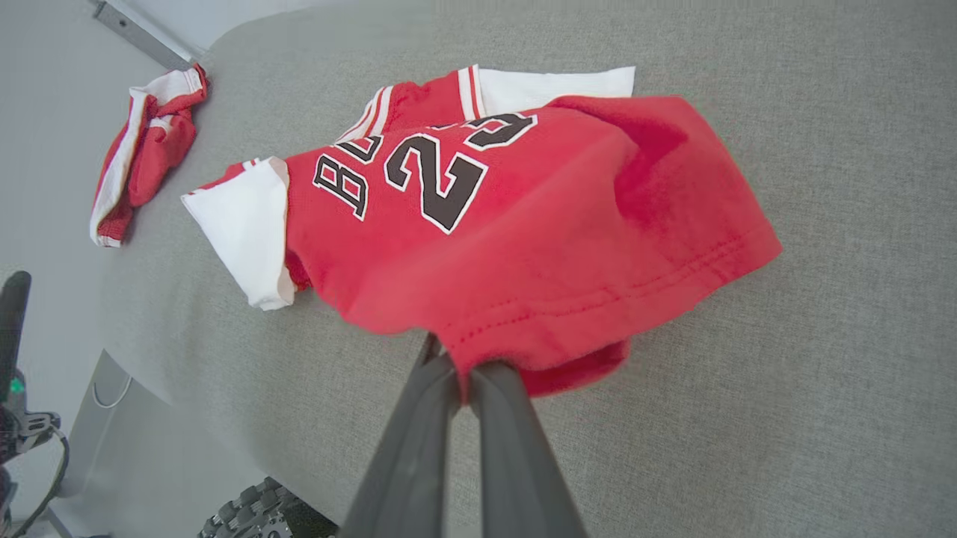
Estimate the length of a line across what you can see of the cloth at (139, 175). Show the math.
Real size ≈ 22.8 cm
Edges: (114, 247), (177, 71)
Apparent size = √((177 − 114)² + (247 − 71)²) = 187 px
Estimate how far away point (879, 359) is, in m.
0.160
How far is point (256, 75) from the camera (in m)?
0.411
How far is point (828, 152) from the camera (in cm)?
19.0
